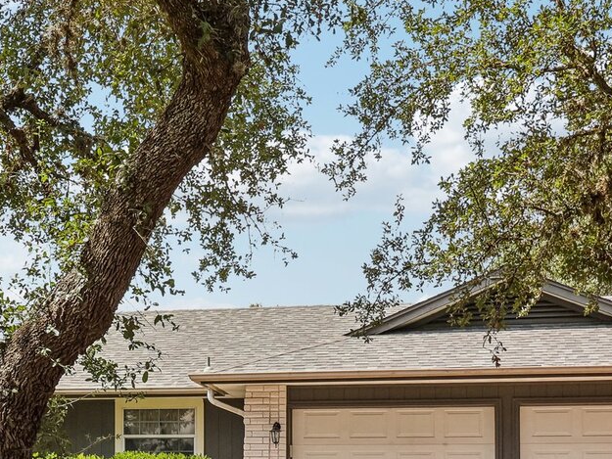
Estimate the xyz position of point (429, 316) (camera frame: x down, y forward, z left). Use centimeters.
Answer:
(126, 1863, -174)

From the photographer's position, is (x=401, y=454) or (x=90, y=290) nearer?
(x=90, y=290)

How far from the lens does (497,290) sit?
44.5 feet

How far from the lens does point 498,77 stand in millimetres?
11744

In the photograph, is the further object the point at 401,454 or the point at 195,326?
the point at 195,326

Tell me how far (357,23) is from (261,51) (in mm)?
1738

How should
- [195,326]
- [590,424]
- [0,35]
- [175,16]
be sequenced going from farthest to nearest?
1. [195,326]
2. [590,424]
3. [0,35]
4. [175,16]

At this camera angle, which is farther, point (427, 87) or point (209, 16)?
point (427, 87)

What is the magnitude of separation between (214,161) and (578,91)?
11.8 feet

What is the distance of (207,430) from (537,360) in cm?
494

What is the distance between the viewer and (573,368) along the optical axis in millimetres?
16617

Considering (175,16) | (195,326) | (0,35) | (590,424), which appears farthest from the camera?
(195,326)

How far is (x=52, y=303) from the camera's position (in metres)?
8.45

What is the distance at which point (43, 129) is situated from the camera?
986 cm

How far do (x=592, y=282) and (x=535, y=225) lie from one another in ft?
5.97

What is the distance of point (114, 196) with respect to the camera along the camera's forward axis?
8.49 m

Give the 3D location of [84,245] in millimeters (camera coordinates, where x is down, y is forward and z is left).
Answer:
(101, 8550, 1492)

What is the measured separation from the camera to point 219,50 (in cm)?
819

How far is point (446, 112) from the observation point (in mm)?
12124

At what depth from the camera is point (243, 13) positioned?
8423mm

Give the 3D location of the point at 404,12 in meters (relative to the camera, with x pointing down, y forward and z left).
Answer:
(-1.93, 11.78, -0.85)

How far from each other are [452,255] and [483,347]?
208 inches

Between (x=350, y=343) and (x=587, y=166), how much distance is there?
22.9ft
